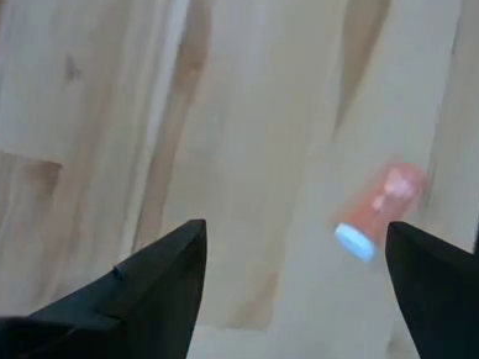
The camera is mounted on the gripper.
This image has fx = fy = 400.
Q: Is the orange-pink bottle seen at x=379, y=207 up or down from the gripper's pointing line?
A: down
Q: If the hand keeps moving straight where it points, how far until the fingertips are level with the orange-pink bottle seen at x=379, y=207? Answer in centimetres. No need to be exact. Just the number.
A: 15
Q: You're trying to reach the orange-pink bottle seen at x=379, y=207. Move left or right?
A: right
